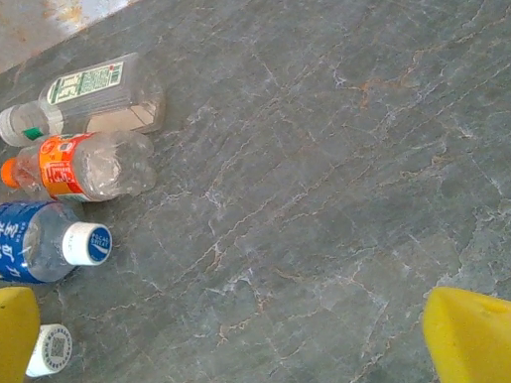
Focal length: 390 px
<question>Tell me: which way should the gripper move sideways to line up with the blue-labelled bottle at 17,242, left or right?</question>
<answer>left</answer>
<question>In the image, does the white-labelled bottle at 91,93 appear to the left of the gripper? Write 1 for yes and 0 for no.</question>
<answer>1</answer>
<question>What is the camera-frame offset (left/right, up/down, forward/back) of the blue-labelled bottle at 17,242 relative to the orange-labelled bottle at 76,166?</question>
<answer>left: 31mm, down: 53mm, back: 28mm</answer>
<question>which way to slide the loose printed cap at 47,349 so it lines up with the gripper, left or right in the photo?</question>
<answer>right</answer>
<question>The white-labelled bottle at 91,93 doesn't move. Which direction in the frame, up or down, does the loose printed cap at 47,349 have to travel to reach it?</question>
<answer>up</answer>
